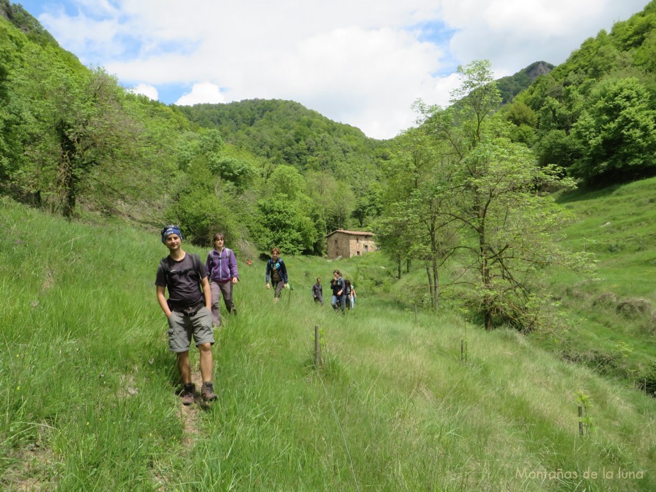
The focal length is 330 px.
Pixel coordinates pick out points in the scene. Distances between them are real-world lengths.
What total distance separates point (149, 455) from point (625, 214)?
3561cm

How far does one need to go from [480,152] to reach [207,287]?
1024 cm

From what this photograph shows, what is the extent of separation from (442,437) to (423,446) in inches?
20.4

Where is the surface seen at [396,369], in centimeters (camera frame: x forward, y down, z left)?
(536, 199, -110)

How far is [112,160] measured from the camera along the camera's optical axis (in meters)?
15.0

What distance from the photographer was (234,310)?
6219 mm

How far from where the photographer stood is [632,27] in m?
73.2

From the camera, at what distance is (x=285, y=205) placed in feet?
157

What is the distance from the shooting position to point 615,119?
35219 millimetres

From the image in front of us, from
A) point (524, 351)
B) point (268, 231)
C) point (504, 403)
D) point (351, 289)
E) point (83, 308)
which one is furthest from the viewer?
point (268, 231)

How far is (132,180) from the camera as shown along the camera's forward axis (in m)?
16.3

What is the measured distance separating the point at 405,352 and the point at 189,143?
152 feet

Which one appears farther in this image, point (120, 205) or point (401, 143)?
point (120, 205)

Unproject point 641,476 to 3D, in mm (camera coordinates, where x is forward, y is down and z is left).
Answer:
(4180, 2881, -3923)

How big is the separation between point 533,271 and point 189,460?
12.4 m

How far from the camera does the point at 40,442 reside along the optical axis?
2268mm

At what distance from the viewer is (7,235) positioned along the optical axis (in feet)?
18.0

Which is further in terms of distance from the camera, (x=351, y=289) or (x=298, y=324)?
(x=351, y=289)

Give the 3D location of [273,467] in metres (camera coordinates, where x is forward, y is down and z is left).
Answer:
(2.44, 1.62, 0.40)

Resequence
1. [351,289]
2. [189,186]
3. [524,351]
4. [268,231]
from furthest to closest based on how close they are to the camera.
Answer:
[268,231]
[189,186]
[351,289]
[524,351]

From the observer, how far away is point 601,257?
75.7 ft

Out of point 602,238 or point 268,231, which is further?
point 268,231

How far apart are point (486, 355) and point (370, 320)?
325 centimetres
